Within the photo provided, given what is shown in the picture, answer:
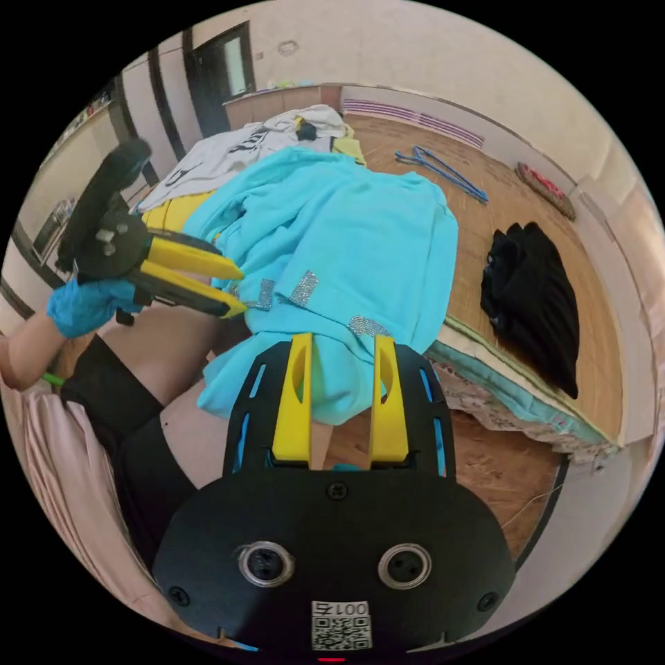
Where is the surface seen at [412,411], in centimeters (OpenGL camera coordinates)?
(3.1, -3.0, -7.1)

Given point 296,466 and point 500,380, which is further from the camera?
point 500,380

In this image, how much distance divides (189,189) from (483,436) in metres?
1.452

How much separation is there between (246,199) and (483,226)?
577 mm

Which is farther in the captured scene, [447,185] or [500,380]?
[447,185]

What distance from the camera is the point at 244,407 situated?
0.072 meters

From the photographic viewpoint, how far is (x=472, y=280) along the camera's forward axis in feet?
0.980

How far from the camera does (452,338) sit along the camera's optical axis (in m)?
0.259

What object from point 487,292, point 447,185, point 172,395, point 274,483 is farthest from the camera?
point 447,185

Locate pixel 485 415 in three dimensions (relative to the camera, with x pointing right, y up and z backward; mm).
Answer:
(433, -225, -429)

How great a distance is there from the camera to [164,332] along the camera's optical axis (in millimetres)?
219

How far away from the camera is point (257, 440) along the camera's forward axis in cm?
6.2

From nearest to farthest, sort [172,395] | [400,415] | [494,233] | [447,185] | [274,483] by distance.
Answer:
[274,483]
[400,415]
[172,395]
[494,233]
[447,185]

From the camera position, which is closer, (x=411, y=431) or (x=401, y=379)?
(x=411, y=431)

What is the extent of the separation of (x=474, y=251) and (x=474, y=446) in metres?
0.846

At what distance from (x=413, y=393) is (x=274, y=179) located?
0.506 m

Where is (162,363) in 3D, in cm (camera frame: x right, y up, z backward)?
(-24.5, -3.8, -21.1)

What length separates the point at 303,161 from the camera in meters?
0.363

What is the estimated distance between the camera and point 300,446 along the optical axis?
6.1 cm

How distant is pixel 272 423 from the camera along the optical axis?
0.067m

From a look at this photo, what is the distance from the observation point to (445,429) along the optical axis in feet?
0.207

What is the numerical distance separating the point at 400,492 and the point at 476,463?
3.402 ft
